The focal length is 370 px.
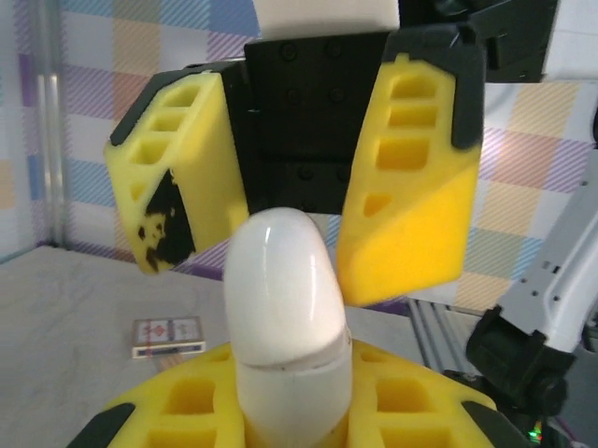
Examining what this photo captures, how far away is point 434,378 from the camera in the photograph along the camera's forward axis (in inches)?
2.69

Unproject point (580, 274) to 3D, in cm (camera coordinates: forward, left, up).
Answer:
(32.3, -25.6, -4.4)

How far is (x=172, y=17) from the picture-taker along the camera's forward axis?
0.629 m

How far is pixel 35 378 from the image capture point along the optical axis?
0.404 meters

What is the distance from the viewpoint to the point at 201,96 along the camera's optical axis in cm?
10.8

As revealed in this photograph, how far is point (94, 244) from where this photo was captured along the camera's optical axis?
30.73 inches

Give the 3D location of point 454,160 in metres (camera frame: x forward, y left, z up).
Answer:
(0.071, -0.031, 0.013)

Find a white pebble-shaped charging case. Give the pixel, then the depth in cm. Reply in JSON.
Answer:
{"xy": [285, 309], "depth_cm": 5.7}

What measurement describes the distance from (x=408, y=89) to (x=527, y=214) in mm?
678

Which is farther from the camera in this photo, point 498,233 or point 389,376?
point 498,233

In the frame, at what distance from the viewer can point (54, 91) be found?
0.671m

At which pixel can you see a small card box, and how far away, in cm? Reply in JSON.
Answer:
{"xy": [169, 337], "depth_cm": 47.8}

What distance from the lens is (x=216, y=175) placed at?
11.5 centimetres

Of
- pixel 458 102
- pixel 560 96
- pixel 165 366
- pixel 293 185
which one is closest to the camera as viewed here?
pixel 458 102

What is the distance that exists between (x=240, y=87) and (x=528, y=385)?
37.7 cm

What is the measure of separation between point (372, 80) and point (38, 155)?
778 millimetres

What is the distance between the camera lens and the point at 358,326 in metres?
0.599

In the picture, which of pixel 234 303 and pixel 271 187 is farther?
pixel 271 187

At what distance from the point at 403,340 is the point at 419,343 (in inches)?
1.03
